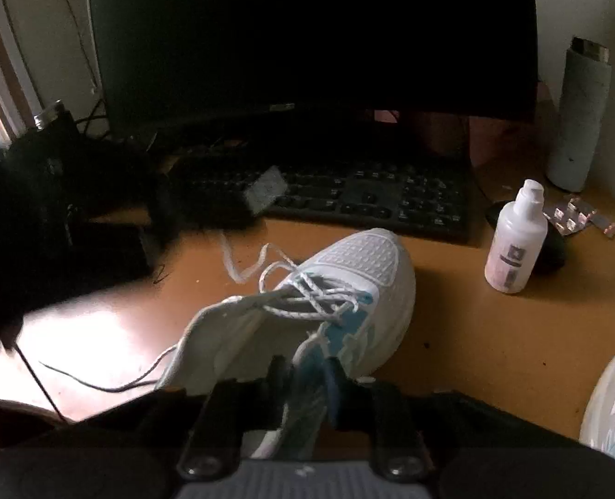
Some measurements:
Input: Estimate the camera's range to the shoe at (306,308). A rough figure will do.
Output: 20 centimetres
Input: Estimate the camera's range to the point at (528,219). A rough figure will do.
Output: 23 centimetres
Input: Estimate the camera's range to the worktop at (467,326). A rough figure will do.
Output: 26 centimetres
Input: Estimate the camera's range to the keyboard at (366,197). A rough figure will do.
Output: 37 centimetres
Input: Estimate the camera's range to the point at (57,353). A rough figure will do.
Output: 31 centimetres
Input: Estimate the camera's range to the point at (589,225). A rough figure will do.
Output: 32 centimetres
